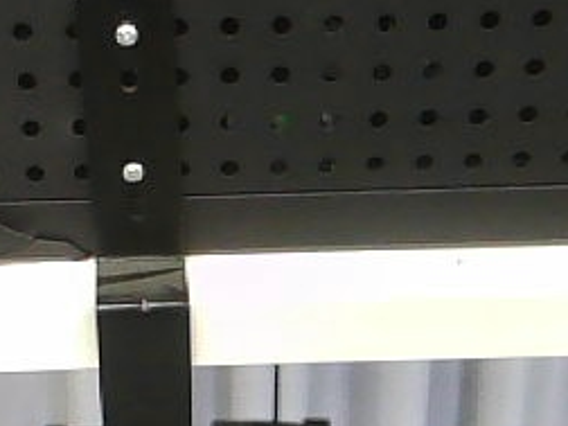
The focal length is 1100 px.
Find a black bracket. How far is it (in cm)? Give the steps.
Position in the image: (122, 23)
Endpoints: (95, 219), (179, 214)
Size in pixels = sqrt((179 - 95)^2 + (219 - 214)^2) = 84 px
True size: about 2.8 cm
Depth = focal length * true size / size in pixels = 1100 * 2.8 / 84 = 36.7 cm
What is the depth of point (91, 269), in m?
0.374
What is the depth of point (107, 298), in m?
0.352
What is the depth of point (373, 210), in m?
0.370
